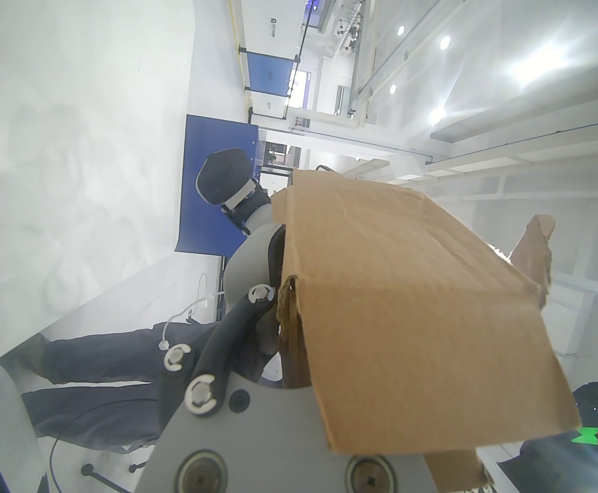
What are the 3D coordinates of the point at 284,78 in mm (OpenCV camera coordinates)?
(-110, -3293, 4279)

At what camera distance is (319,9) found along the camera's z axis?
4.573 metres

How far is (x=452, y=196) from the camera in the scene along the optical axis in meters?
5.126

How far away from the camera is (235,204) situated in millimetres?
225

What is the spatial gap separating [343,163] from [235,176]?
731.0cm

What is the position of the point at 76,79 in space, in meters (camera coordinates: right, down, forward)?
(-0.232, -0.182, 0.218)

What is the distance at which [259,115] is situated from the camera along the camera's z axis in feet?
18.604

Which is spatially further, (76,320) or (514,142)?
(514,142)

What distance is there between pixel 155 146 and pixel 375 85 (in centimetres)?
656.9

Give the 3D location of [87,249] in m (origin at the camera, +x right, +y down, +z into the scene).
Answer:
(-0.258, 0.004, 0.272)

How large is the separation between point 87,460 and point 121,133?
172.4 cm

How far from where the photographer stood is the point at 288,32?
10.640 ft

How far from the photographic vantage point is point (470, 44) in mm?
3461

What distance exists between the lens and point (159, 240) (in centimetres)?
47.9

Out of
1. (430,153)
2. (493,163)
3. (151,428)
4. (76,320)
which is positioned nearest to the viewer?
(151,428)

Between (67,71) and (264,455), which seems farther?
(67,71)

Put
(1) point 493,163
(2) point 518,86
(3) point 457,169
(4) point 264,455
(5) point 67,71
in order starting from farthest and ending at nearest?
(3) point 457,169
(1) point 493,163
(2) point 518,86
(5) point 67,71
(4) point 264,455

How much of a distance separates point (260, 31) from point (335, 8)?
274.0 cm

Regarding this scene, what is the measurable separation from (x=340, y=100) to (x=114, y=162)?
7022 mm

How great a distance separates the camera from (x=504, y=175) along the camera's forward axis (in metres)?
4.031

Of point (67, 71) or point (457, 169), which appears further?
point (457, 169)

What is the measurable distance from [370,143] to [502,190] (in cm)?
303.2

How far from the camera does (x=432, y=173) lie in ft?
17.399
